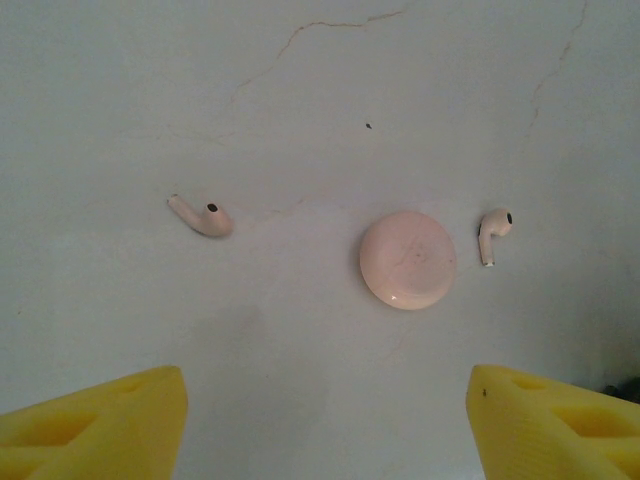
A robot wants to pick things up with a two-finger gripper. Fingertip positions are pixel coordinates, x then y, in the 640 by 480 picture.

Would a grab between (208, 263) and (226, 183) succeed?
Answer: Yes

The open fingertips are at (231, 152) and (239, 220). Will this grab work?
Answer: No

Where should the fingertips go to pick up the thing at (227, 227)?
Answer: [[208, 256], [209, 186]]

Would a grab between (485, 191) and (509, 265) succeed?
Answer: Yes

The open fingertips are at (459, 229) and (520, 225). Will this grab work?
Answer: Yes

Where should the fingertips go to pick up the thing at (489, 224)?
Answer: [[456, 218], [524, 240]]

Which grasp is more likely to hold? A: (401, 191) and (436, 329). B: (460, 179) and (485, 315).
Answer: A

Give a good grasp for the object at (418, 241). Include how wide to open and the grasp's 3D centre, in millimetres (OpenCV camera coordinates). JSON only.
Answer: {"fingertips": [[377, 199], [427, 328]], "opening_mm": 71, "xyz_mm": [42, 12, 203]}

